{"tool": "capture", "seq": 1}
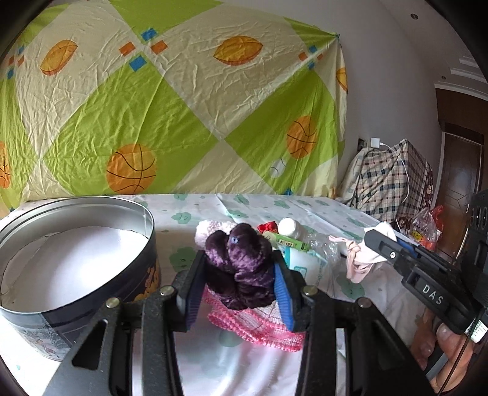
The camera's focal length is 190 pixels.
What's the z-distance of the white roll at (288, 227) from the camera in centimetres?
approx. 26.6 cm
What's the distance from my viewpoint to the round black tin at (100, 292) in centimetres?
approx. 9.4 cm
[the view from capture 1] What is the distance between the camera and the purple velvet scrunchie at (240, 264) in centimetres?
approx. 9.7 cm
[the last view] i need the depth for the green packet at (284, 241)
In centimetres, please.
approx. 24.0 cm
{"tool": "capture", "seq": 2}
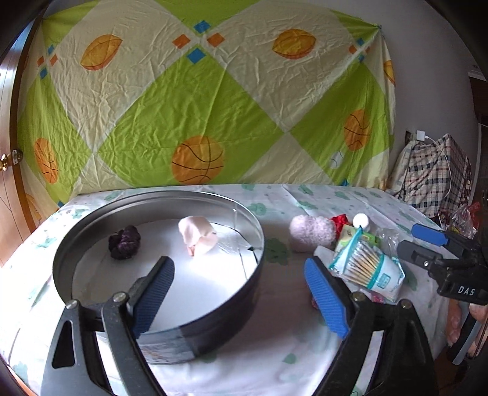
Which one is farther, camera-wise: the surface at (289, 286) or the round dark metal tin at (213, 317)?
the surface at (289, 286)
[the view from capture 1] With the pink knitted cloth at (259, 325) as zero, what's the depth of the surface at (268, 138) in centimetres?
approx. 41.8 cm
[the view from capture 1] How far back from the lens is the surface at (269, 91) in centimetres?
approx. 48.0 cm
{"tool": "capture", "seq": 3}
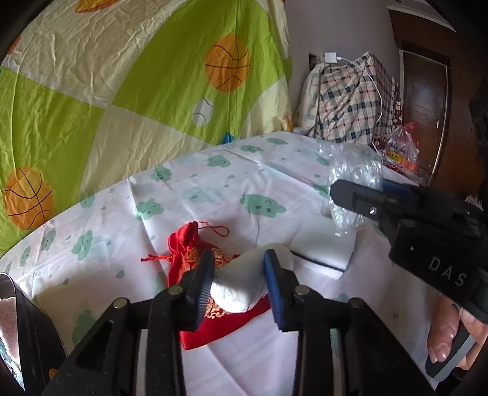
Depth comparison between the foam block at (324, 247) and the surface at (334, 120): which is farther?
the surface at (334, 120)
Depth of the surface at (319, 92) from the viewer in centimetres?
approx. 51.5 cm
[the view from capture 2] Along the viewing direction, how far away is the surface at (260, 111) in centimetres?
approx. 44.9 cm
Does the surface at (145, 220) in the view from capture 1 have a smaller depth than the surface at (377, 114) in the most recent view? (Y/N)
Y
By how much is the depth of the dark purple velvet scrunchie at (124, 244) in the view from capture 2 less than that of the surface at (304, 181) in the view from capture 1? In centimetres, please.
44.9 cm
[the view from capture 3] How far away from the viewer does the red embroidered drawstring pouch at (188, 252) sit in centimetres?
approx. 15.6 cm
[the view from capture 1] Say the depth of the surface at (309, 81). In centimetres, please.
approx. 51.5 cm
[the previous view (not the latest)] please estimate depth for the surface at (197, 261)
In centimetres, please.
approx. 24.4 cm
